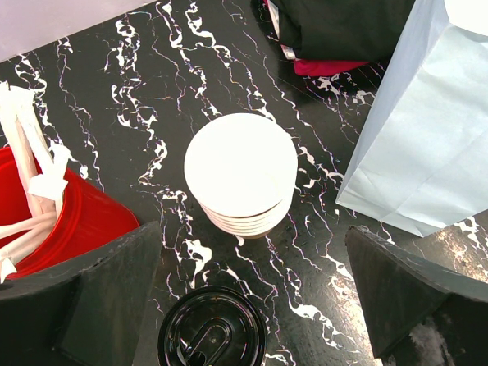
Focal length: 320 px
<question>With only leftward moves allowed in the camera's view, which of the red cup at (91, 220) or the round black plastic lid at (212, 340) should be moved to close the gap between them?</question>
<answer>The round black plastic lid</answer>
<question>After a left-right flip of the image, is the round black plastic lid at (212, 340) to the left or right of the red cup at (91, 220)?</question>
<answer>Left</answer>
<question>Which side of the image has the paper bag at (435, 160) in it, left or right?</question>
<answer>Right</answer>
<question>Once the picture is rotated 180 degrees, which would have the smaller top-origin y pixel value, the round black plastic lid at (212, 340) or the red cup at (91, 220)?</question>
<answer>The round black plastic lid</answer>
